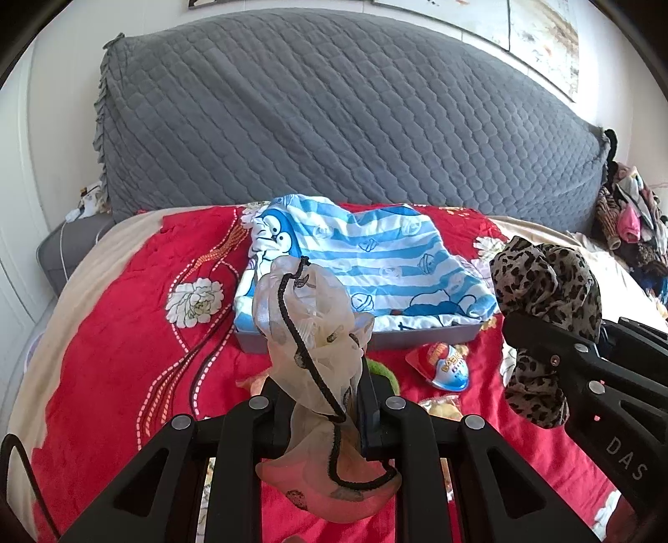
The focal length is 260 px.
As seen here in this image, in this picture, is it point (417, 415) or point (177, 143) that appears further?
point (177, 143)

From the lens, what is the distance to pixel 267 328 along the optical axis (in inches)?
3.36

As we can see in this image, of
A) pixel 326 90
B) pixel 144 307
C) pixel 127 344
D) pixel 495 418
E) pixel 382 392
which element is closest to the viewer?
pixel 382 392

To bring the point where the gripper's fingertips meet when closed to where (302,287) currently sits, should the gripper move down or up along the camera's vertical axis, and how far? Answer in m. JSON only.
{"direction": "up", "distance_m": 0.034}

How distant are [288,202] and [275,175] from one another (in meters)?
0.266

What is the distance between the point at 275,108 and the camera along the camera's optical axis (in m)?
0.512

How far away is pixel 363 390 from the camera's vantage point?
0.278ft

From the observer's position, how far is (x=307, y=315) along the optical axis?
0.088 meters

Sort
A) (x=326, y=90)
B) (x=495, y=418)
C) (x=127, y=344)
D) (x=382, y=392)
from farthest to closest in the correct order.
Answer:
(x=326, y=90) > (x=127, y=344) > (x=495, y=418) > (x=382, y=392)

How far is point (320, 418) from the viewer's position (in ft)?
0.244

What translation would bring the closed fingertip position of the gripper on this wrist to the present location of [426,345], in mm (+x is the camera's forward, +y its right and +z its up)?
(143, 109, -32)

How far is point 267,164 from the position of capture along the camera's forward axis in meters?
0.589

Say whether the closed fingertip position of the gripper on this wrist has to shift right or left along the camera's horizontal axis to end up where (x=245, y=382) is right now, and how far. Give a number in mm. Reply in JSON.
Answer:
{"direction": "left", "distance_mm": 87}

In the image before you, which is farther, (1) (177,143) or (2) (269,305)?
(1) (177,143)

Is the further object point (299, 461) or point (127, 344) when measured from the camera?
point (127, 344)

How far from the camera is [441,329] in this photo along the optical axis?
10.99 inches

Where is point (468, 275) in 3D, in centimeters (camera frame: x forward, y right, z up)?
(31.4, 18.7, 1.4)

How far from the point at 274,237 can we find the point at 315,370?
0.366 meters

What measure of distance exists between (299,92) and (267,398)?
66.6 centimetres

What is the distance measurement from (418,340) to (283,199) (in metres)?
0.299

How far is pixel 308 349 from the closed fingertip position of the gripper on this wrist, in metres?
0.053

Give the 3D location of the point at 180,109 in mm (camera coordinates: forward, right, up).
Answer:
(459, -382, 452)

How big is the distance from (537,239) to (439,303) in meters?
0.570

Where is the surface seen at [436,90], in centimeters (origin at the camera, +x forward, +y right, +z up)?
(51.2, 29.0, 54.0)

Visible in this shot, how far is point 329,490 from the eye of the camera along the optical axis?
0.056m

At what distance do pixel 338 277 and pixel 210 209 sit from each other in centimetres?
34.1

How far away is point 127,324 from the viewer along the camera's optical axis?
27.5cm
